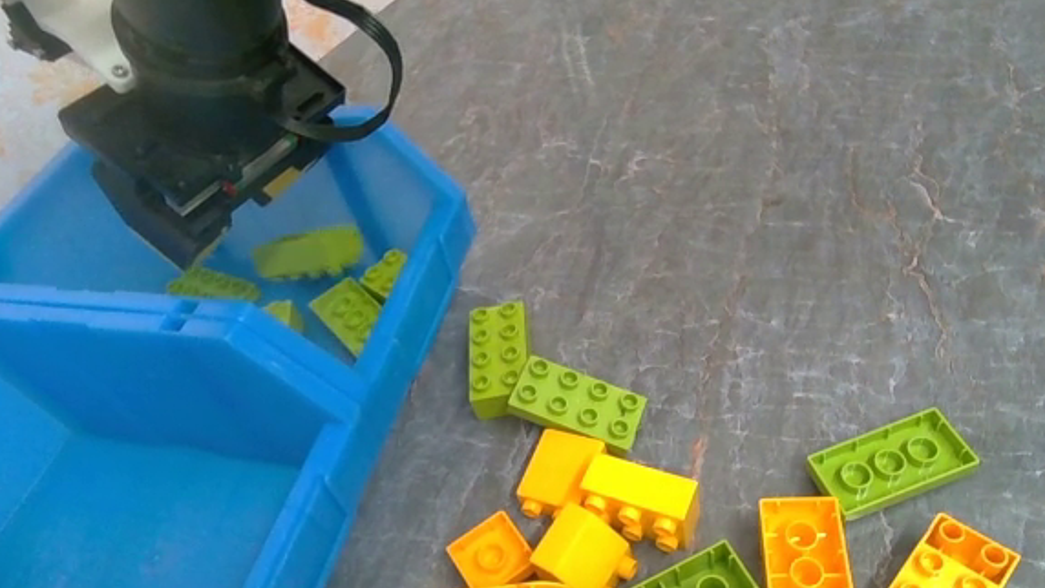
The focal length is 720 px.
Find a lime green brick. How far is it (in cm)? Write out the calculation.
Position in the image: (499, 329)
Endpoints: (470, 360), (525, 360)
Apparent size = 525 - 470 = 55 px
Physical size: about 3.0 cm
Depth = focal length * physical size / apparent size = 720 * 3.0 / 55 = 39.3 cm
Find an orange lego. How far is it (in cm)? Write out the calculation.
Position in the image: (802, 539)
Endpoints: (767, 581), (851, 572)
Apparent size = sqrt((851 - 767)^2 + (581 - 572)^2) = 84 px
Physical size: about 3.2 cm
Depth = focal length * physical size / apparent size = 720 * 3.2 / 84 = 27.4 cm
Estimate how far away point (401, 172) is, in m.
0.405
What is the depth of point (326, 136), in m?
0.321
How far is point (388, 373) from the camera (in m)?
0.356
